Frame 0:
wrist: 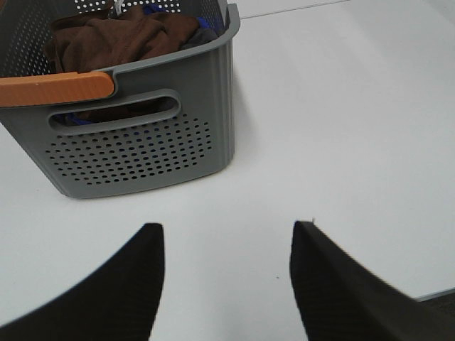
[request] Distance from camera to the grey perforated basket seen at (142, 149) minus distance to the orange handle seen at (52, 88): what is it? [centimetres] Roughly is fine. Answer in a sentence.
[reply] I'd say 9 cm.
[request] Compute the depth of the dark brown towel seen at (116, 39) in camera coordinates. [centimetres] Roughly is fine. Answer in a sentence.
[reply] I'd say 42 cm.
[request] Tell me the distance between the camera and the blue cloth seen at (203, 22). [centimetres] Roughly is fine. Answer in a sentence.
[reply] I'd say 56 cm.
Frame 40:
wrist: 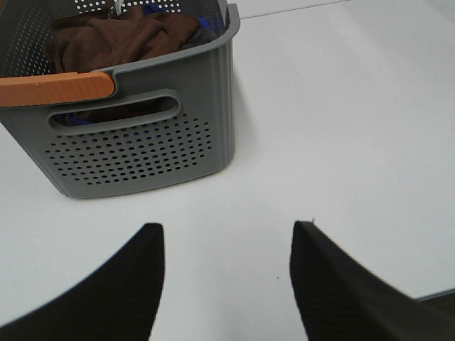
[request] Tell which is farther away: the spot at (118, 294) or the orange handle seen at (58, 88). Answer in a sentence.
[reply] The orange handle seen at (58, 88), it's more distant.
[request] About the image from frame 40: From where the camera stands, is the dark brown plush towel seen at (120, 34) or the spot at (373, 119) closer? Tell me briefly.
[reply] The dark brown plush towel seen at (120, 34), I think.
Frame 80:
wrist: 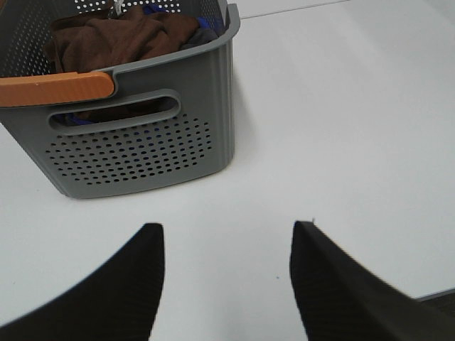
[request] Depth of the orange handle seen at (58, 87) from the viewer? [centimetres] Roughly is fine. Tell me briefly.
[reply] Looks like 29 cm.
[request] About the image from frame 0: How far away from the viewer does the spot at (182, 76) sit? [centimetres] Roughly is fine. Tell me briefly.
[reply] 32 cm from the camera.
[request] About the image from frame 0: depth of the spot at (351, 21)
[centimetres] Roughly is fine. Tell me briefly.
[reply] About 67 cm from the camera.
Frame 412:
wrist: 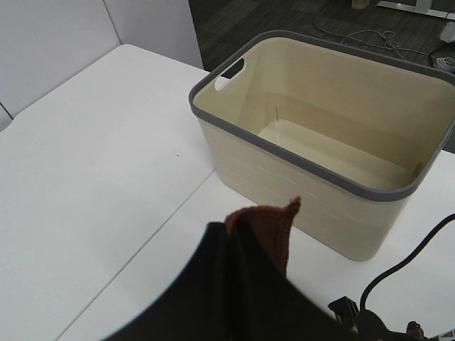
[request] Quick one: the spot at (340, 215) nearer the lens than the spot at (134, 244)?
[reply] Yes
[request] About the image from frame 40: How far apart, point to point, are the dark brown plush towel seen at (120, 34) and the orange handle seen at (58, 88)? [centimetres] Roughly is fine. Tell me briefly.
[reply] Approximately 16 cm.
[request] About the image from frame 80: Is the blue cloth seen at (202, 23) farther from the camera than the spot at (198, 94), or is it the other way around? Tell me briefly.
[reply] Farther: the blue cloth seen at (202, 23)
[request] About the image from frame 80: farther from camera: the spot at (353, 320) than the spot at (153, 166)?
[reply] No
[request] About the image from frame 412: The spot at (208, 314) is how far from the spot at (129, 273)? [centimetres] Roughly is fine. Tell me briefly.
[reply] About 59 cm.
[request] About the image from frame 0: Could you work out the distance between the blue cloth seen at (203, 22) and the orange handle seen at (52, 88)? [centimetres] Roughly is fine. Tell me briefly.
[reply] Straight line: 33 cm.
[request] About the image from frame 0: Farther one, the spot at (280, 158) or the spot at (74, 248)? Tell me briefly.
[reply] The spot at (280, 158), by depth.
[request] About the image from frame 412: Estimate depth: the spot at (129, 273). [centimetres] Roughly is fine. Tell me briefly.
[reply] Around 61 cm.
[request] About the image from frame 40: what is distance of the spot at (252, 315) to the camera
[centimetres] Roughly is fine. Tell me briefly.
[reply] 34 cm, roughly.
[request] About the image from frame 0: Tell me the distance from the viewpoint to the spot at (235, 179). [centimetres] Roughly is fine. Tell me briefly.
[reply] Close to 45 cm.
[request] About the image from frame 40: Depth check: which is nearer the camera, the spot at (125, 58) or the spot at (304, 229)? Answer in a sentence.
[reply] That would be the spot at (304, 229).
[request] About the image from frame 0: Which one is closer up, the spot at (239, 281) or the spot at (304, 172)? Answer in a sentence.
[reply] The spot at (239, 281) is in front.
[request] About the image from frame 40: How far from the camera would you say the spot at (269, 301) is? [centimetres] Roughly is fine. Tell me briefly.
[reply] Roughly 35 cm.
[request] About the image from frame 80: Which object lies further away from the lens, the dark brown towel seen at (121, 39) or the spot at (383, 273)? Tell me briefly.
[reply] The dark brown towel seen at (121, 39), by depth.
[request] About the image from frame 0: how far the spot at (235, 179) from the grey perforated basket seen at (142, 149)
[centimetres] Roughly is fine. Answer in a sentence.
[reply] They're about 13 cm apart.
